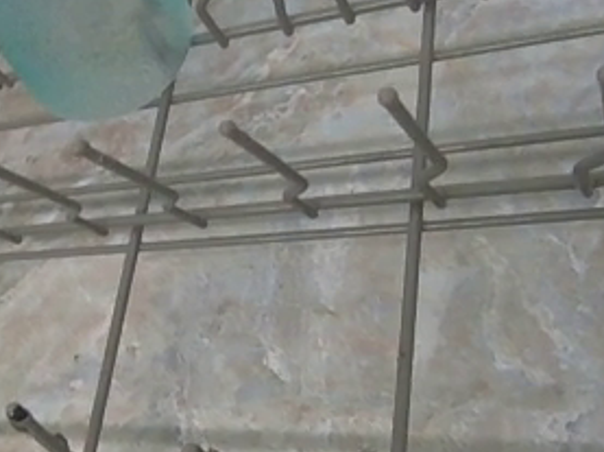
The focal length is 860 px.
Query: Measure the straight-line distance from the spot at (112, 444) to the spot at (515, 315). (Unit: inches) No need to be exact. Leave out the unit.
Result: 6
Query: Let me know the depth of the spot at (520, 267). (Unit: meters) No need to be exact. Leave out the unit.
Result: 0.30
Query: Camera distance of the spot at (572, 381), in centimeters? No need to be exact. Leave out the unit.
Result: 28
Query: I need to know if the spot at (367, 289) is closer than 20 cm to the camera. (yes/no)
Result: no
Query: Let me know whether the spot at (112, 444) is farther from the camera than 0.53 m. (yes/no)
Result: no
